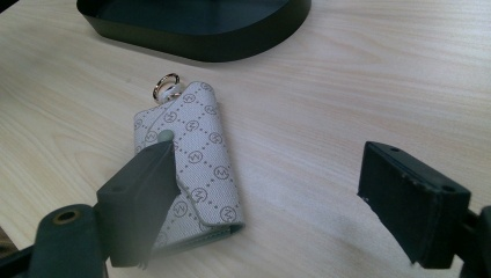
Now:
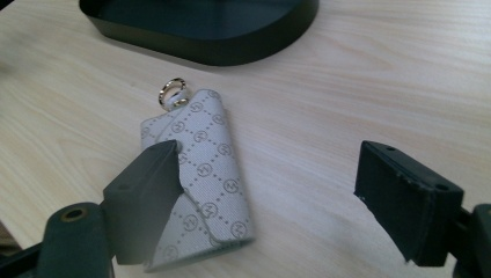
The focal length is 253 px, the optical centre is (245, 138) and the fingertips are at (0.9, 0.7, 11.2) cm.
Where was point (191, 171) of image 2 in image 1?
[182, 159]
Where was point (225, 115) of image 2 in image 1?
[217, 107]
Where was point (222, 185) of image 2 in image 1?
[213, 172]
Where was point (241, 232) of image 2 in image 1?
[230, 216]
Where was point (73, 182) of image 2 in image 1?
[66, 175]
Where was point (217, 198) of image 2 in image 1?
[207, 184]
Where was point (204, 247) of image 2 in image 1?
[193, 232]
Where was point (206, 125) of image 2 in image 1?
[198, 115]
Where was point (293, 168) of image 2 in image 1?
[284, 157]
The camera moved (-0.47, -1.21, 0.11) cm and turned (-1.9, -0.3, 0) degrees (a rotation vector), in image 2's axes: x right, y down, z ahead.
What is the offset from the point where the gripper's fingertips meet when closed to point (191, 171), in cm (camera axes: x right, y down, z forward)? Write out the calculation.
In image 1: (182, 159)
Lens distortion: small
Without the rotation = (182, 159) rotated by (1.9, 0.3, 0) degrees = (184, 151)
Disparity in y = 151 - 171 = -20 px
Pixels from centre = 151 - 138 = 13 px
Depth = (focal length · move down - pixels from centre · move ahead) / disparity = (253 · (-1.21) - 13 · 0.11) / (-20) = (-306.13 - 1.43) / (-20) = -307.56 / (-20) = 15.4 cm
Right of the camera = (x - centre x) · depth / focal length = (191 - 245) · 15.4 / 253 = -3.3 cm
Down from the camera = (y - centre y) · depth / focal length = (171 - 138) · 15.4 / 253 = 2.0 cm
Offset = (right, down, depth) - fingertips = (-3.3, 2.0, 15.4) - (0.9, 0.7, 11.2) = (-4.2, 1.3, 4.2) cm
Between the fingers? no
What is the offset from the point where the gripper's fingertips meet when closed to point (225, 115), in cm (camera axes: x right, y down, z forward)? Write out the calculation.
In image 1: (217, 107)
Lens distortion: small
Without the rotation = (217, 107) rotated by (1.9, 0.3, 0) degrees = (218, 98)
Disparity in y = 98 - 115 = -17 px
Pixels from centre = 98 - 138 = -40 px
Depth = (focal length · move down - pixels from centre · move ahead) / disparity = (253 · (-1.21) - (-40) · 0.11) / (-17) = (-306.13 - (-4.4)) / (-17) = -301.73 / (-17) = 17.7 cm
Right of the camera = (x - centre x) · depth / focal length = (225 - 245) · 17.7 / 253 = -1.4 cm
Down from the camera = (y - centre y) · depth / focal length = (115 - 138) · 17.7 / 253 = -1.6 cm
Offset = (right, down, depth) - fingertips = (-1.4, -1.6, 17.7) - (0.9, 0.7, 11.2) = (-2.3, -2.3, 6.5) cm
Between the fingers? no
